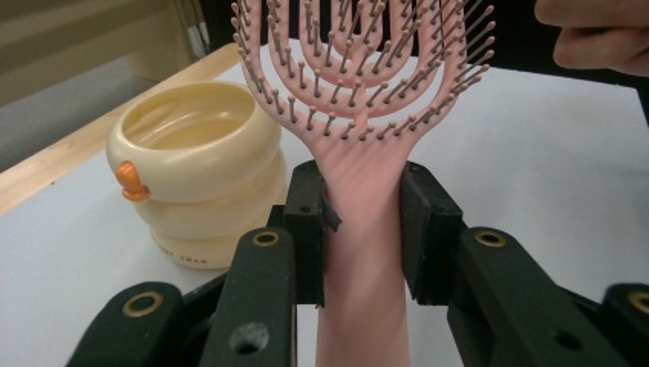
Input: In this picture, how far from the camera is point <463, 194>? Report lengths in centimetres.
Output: 28 cm, roughly.
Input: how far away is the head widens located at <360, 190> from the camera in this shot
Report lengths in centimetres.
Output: Roughly 9 cm from the viewpoint.
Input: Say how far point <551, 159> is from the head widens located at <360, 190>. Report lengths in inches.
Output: I'd say 12 in.
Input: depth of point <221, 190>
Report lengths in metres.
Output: The depth is 0.18 m.
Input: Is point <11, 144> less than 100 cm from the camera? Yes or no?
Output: no
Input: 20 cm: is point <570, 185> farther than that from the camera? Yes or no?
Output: yes
